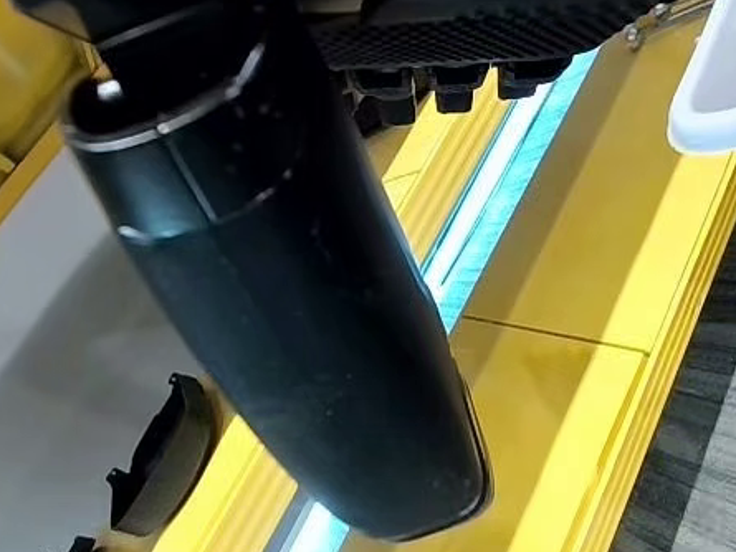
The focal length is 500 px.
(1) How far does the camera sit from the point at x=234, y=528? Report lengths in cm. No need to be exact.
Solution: Seen from the camera, the point at x=234, y=528 lies at a depth of 41cm.
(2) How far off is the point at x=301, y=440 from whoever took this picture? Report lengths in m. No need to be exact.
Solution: The distance between the lens and the point at x=301, y=440 is 0.07m.
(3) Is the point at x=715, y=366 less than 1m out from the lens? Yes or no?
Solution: Yes.
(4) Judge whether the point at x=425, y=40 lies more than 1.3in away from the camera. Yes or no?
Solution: Yes.
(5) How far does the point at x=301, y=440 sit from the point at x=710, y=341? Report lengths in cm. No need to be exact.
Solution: The Euclidean distance from the point at x=710, y=341 to the point at x=301, y=440 measures 89cm.
